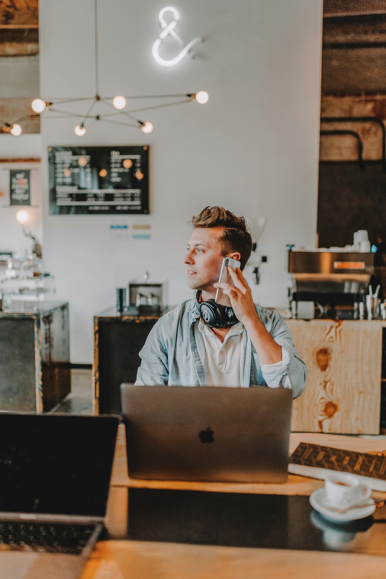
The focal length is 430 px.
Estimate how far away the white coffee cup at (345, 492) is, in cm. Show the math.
Opposite edges: (325, 491), (371, 491)
Real span: about 9.5 cm
Apparent span = 371 - 325 = 46 px
Depth = focal length * real span / apparent span = 430 * 9.5 / 46 = 88.8 cm
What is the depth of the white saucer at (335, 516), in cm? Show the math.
Opposite edges: (309, 497), (373, 512)
Real span: about 13.7 cm
Apparent span = sqrt((373 - 309)^2 + (512 - 497)^2) = 66 px
Depth = focal length * real span / apparent span = 430 * 13.7 / 66 = 89.3 cm
